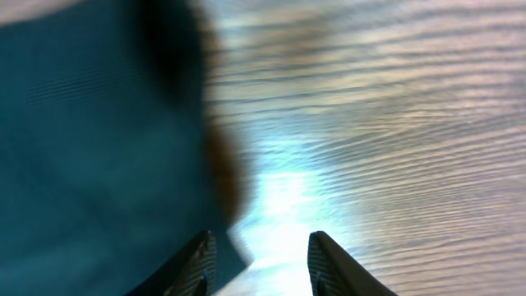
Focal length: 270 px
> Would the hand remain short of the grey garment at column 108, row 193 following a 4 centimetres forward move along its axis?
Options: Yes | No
Yes
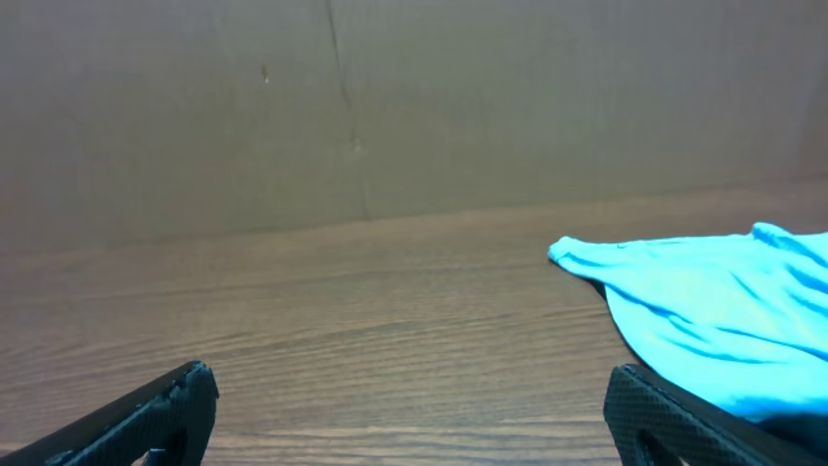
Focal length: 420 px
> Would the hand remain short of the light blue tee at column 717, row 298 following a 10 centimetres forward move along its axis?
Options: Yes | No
Yes
